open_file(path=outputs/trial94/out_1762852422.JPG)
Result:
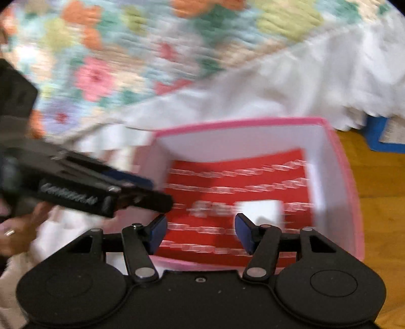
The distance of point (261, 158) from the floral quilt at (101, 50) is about 17.0 inches.
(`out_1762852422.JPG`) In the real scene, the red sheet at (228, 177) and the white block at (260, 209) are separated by 3.3 inches, point to point.
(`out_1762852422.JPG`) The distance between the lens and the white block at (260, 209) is 10.0 inches.
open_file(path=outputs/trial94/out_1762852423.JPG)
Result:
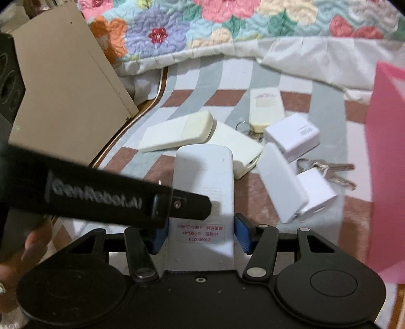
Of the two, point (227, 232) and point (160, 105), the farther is point (160, 105).
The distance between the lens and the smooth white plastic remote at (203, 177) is 5.9 inches.
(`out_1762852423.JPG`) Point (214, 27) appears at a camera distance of 12.6 inches.
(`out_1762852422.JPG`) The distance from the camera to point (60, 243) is 15.1 inches.
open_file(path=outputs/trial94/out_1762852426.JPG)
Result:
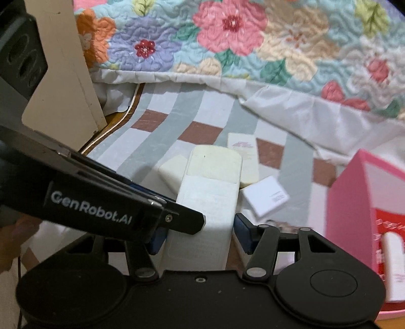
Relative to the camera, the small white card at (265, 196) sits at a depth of 9.7 inches.
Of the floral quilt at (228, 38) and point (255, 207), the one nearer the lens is point (255, 207).
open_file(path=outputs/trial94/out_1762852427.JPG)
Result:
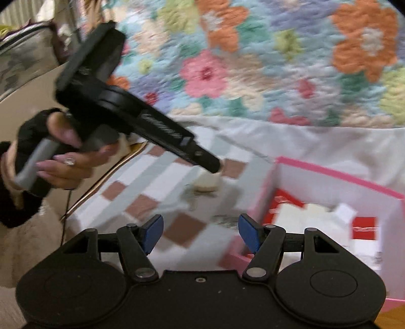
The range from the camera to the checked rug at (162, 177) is 20.2 inches.
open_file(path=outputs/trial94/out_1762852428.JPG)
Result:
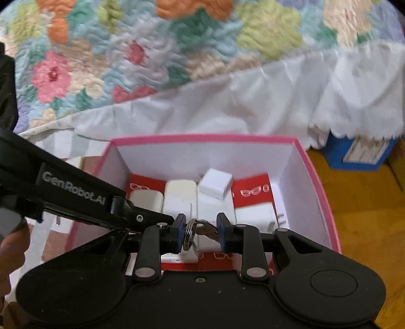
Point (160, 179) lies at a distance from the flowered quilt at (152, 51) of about 8.7 inches.
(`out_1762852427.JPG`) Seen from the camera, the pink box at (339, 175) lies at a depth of 10.5 inches.
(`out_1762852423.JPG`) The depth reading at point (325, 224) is 5.9 inches.
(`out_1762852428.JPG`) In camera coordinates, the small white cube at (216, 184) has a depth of 11.0 inches.
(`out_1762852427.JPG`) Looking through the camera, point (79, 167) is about 6.3 inches away.
